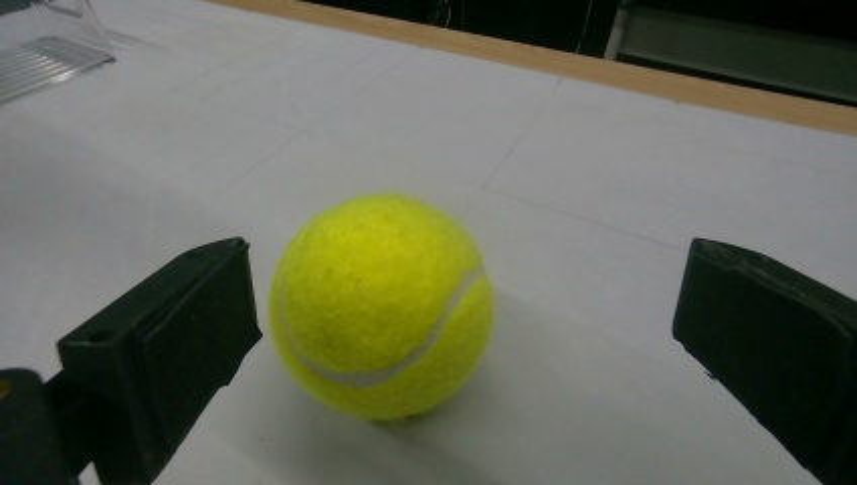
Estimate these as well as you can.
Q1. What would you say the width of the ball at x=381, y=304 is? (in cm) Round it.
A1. 6 cm

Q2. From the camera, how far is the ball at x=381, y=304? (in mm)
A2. 106 mm

